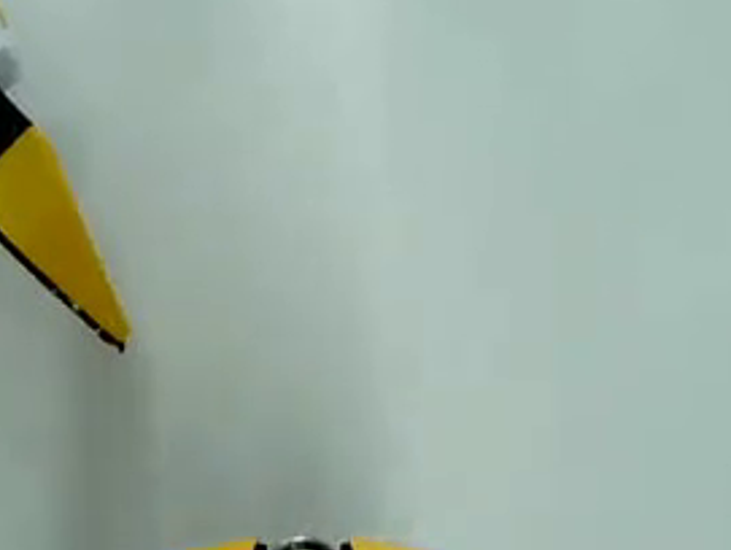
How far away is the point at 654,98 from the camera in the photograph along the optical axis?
0.735 feet

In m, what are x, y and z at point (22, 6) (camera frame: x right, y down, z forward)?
(-0.158, -0.129, 0.212)

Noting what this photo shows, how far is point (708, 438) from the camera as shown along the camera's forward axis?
169mm

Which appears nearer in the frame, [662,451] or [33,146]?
[33,146]

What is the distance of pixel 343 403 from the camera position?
16.2 cm

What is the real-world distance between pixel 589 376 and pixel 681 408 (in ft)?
0.13

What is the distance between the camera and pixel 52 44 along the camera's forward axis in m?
0.20

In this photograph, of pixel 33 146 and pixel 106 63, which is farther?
pixel 106 63

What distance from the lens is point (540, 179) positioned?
199 millimetres

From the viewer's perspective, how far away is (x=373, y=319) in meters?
0.17

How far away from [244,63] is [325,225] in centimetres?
7.7

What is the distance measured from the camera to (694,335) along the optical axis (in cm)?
18.3

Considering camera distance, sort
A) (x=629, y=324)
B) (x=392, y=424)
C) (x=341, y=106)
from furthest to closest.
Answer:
(x=341, y=106) → (x=629, y=324) → (x=392, y=424)

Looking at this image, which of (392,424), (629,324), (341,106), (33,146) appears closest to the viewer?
(33,146)

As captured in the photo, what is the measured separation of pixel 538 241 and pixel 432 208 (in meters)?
0.04

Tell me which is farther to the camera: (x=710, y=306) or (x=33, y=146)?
(x=710, y=306)

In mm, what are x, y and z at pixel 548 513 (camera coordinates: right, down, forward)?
(57, 71, 155)

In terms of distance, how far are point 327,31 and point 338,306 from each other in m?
0.12

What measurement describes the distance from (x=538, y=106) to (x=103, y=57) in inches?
6.92

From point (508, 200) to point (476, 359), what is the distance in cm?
5.8

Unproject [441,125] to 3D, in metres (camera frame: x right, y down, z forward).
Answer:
(0.028, -0.055, 0.203)

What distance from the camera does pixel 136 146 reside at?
18.7 cm

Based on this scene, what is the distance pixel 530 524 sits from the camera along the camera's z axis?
15.4 cm
